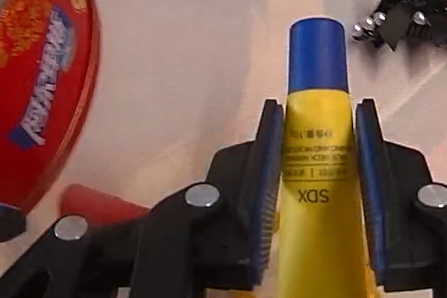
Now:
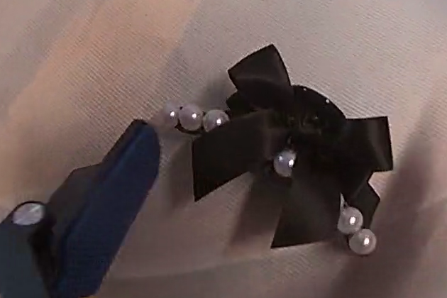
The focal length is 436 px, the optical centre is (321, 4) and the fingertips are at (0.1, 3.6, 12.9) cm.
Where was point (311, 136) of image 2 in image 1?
[420, 6]
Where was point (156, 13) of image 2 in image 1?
[301, 6]
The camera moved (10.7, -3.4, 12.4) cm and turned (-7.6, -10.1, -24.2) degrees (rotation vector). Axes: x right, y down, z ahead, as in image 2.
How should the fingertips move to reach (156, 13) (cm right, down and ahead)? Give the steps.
Match in image 1: (301, 6)
Lens distortion: small
Corrected for the turn = (301, 6) rotated by (7.6, 10.1, 24.2) degrees = (389, -43)
Disparity in x = 389 - 156 = 233 px
Pixels from centre = 389 - 321 = 68 px
Depth = (focal length * move right - pixels from centre * move ahead) / disparity = (436 * 10.7 - 68 * 12.4) / 233 = (4665.2 - 843.2) / 233 = 3822 / 233 = 16.4 cm
Right of the camera ≈ -6.6 cm
Down from the camera ≈ 0.4 cm
From the fingertips = (right, down, depth) - fingertips = (-6.6, 0.4, 16.4) - (0.1, 3.6, 12.9) = (-6.7, -3.2, 3.5) cm
Would the fingertips close on that exact spot? no
